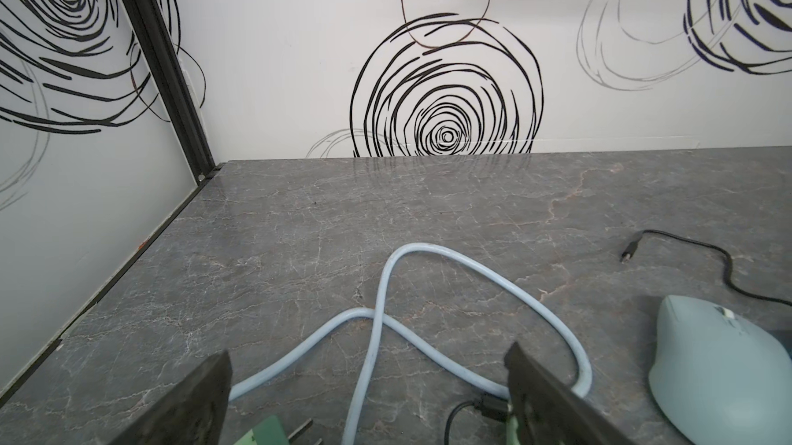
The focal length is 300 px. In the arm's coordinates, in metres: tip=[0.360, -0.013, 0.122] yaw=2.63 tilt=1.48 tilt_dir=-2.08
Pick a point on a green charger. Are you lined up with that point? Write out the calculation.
Green charger: at (261, 439)
Where the gripper would land if lowered straight down: below the picture
Offset right in the picture: about -0.062 m
Offset up in the picture: about 0.018 m
Picture right, in the arm's axes = (cos(yaw), sin(yaw)) = (cos(2.63), sin(2.63)) = (-0.872, 0.490)
Picture up, in the arm's axes = (-sin(yaw), cos(yaw)) = (-0.490, -0.872)
Move = offset right * picture right + offset up * picture up = -0.062 * (-0.872, 0.490) + 0.018 * (-0.490, -0.872) = (0.045, -0.046) m
New position = tip + move = (0.360, -0.013) + (0.045, -0.046) = (0.405, -0.059) m
Length of the move = sqrt(0.045^2 + (-0.046)^2) = 0.064 m
Lined up (within 0.02 m)? 0.064 >= 0.02, so no
